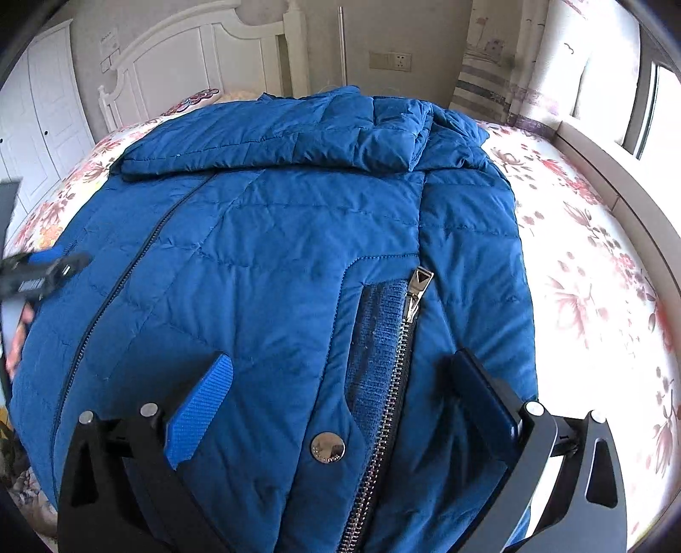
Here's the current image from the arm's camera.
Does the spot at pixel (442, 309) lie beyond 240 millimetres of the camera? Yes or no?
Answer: no
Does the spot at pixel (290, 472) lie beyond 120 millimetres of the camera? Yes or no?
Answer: no
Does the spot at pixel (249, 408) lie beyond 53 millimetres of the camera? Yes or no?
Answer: yes
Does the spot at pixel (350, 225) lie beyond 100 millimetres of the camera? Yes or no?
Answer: yes
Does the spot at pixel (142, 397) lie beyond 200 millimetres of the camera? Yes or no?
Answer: no
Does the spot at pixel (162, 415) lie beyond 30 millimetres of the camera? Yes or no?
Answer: yes
